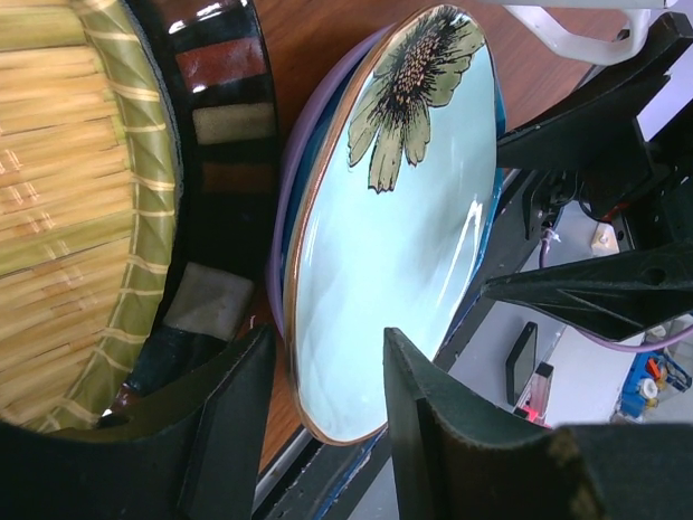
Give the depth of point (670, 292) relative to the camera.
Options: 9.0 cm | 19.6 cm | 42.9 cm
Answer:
19.6 cm
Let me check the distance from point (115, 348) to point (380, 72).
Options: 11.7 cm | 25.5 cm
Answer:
11.7 cm
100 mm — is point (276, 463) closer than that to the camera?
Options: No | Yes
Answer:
No
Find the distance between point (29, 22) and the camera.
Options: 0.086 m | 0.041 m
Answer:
0.086 m
